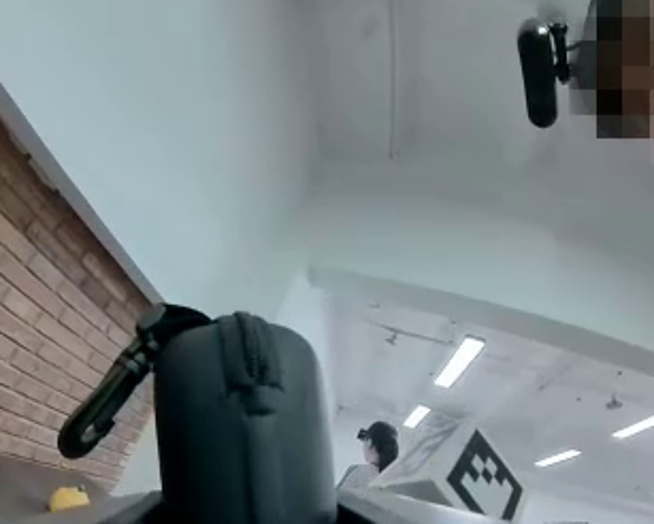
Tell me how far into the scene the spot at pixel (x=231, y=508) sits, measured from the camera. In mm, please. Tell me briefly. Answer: 70 mm.
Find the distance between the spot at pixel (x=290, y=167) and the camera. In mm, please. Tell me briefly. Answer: Somewhere near 1860 mm.
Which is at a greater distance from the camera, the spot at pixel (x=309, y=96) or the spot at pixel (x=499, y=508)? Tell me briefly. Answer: The farther one is the spot at pixel (x=309, y=96).
